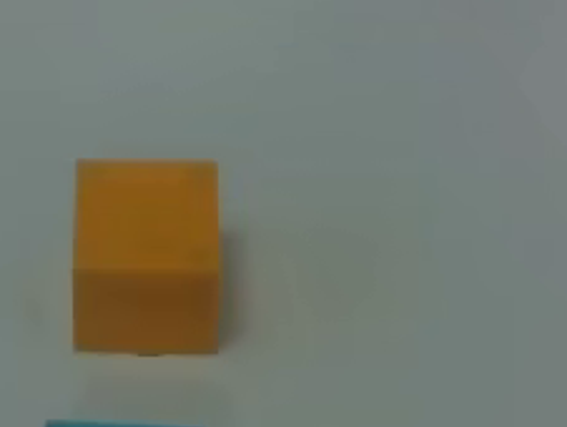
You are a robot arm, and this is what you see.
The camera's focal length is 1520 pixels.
If an object sitting exactly at the photo's centre swapped places with the orange block near [144, 214], which way would that object move, left or right? Return JSON.
Answer:
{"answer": "left"}
To push the orange block near [144, 214] off the farther of the photo's left and right edges, which side of it do I poke, left or right? Return JSON.
Answer:
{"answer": "left"}
